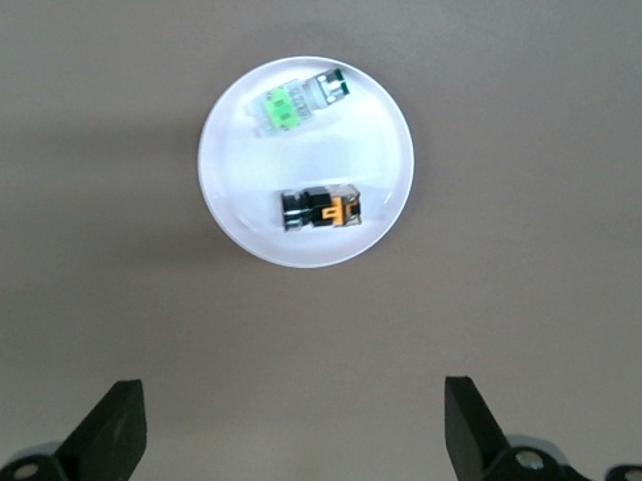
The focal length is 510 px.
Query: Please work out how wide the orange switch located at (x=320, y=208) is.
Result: Looks like 3.5 cm.
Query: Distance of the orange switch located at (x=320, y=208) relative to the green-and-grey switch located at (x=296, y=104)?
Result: Best guess: 8.7 cm.
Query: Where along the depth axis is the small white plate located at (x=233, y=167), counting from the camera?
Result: Roughly 45.1 cm from the viewpoint.
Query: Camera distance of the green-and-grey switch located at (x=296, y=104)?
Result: Looks like 41.1 cm.
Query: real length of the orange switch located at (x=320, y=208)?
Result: My estimate is 6.5 cm.
